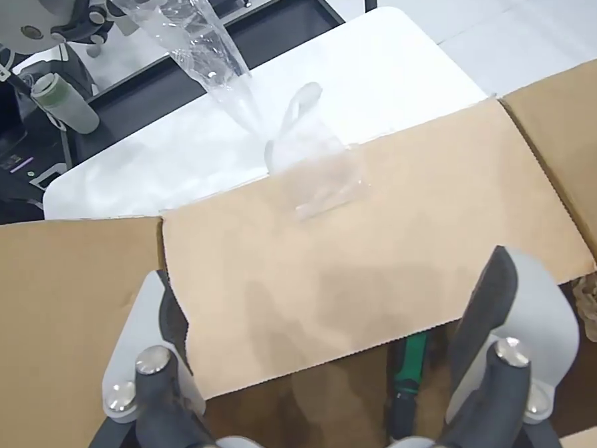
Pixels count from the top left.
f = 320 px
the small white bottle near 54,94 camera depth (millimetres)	679
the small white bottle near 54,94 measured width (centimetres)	8.0
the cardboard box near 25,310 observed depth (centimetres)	16.8
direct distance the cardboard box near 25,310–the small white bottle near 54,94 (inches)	30.5
